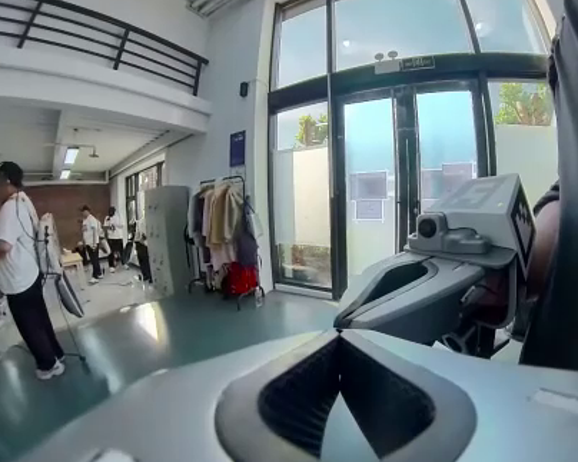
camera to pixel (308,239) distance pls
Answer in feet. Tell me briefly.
About 8.2 ft.
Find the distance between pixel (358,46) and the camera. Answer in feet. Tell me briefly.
Close to 5.9 ft.
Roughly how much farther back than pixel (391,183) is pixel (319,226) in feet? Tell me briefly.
Pixel (319,226) sits 1.7 ft further back.
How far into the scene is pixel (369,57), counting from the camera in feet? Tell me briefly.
5.8 ft from the camera.
